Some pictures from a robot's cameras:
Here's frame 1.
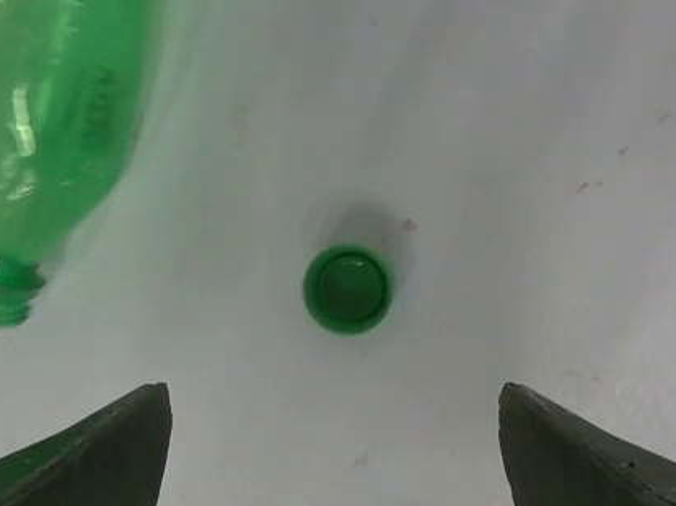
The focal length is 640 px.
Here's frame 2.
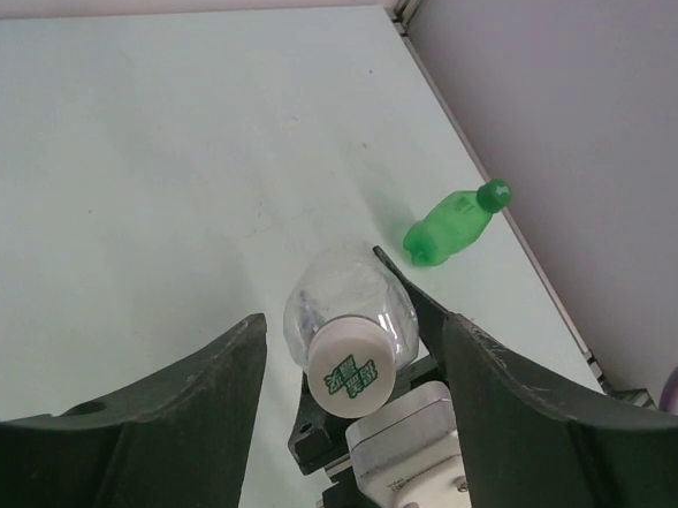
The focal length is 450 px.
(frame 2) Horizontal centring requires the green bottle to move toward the left.
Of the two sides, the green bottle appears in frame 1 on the left.
